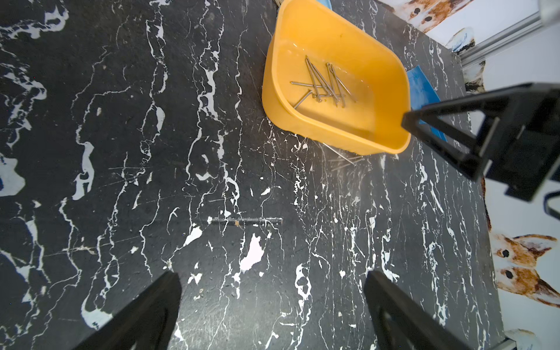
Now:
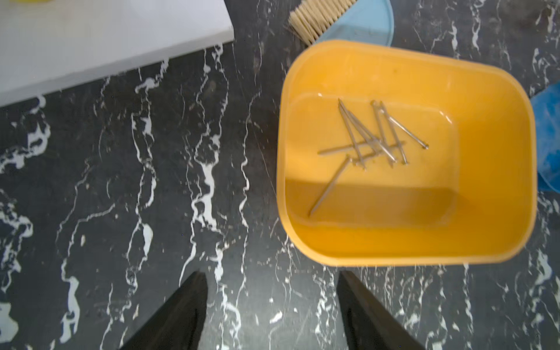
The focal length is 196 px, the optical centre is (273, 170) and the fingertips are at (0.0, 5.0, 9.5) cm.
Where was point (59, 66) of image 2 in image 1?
out of view
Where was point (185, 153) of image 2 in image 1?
[191, 58]
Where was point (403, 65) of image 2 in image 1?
[345, 30]
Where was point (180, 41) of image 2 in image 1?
out of view
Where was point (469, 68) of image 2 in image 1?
[377, 44]
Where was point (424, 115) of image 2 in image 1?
[355, 83]
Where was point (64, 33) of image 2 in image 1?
out of view
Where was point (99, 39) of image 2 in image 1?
out of view
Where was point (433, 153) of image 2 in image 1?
[360, 106]
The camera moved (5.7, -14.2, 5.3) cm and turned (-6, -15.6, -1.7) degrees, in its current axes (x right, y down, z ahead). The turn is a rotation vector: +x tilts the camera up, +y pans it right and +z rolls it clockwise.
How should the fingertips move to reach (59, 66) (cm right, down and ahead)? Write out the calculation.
In image 1: out of view, so can't triangulate
Depth by eye ≈ 16.2 cm
Right of the camera ≈ -17.8 cm
Down from the camera ≈ -8.1 cm
From the fingertips = (right, down, depth) - fingertips = (-17.8, -8.1, 16.2) - (0.0, 5.0, 9.5) = (-17.8, -13.1, 6.7) cm
Between the fingers? no
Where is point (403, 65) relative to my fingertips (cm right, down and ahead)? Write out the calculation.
In image 1: (345, 30)
Lens distortion: small, but non-square pixels can throw off triangulation
Depth by eye ≈ 17.9 cm
Right of the camera ≈ 11.9 cm
Down from the camera ≈ -9.1 cm
From the fingertips = (right, down, depth) - fingertips = (11.9, -9.1, 17.9) - (0.0, 5.0, 9.5) = (11.9, -14.1, 8.4) cm
Between the fingers? no
